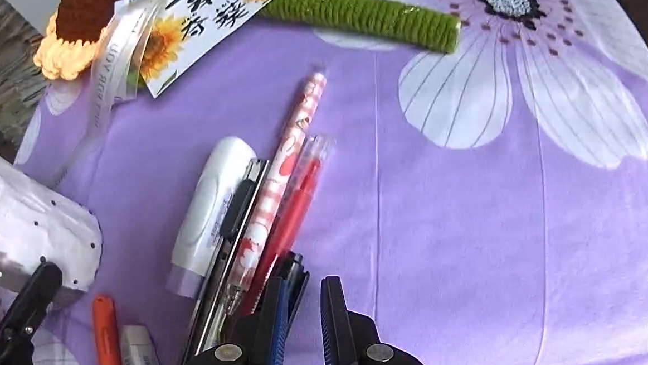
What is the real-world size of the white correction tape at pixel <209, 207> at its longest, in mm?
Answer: 78
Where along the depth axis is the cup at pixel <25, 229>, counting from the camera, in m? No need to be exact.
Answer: 0.14
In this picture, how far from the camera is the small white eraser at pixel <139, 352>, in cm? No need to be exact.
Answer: 14
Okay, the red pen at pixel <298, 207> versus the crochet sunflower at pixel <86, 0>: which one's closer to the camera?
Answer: red pen
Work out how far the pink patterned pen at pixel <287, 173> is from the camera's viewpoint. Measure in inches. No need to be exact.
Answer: 6
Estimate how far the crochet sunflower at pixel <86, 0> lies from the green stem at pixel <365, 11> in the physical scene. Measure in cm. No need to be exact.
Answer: 25
